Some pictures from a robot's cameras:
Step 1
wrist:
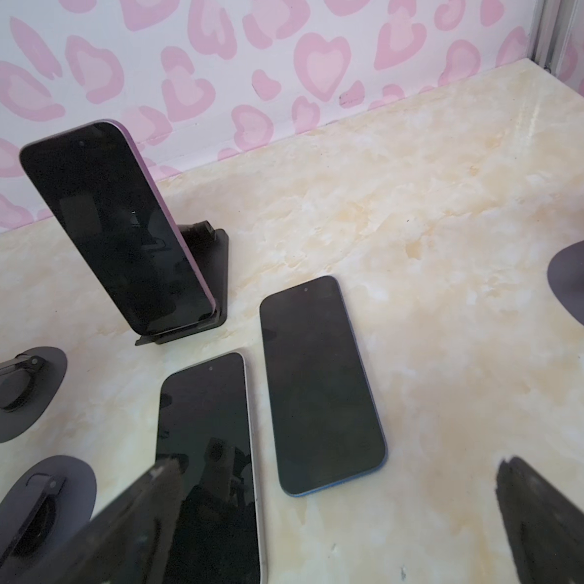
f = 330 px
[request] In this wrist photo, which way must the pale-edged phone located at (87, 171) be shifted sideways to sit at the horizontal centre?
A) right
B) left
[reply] A)
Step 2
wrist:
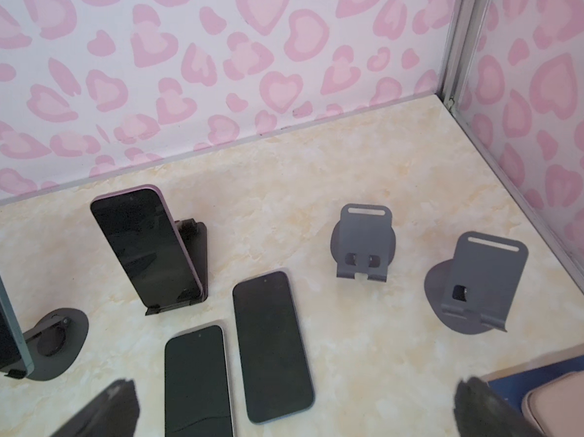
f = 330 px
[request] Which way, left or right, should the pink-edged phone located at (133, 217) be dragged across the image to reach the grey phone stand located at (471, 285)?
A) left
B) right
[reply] B)
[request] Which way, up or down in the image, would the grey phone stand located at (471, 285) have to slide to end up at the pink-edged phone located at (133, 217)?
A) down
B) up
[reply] B)
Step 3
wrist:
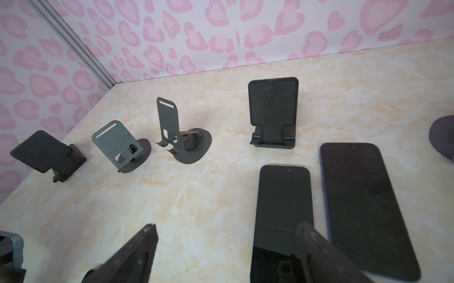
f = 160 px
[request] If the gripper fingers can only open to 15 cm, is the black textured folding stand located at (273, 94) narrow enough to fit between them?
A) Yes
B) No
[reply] A)
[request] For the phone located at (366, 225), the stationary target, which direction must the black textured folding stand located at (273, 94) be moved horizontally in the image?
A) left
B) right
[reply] B)
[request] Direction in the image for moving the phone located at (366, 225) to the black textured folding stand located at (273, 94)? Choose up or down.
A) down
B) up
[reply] B)
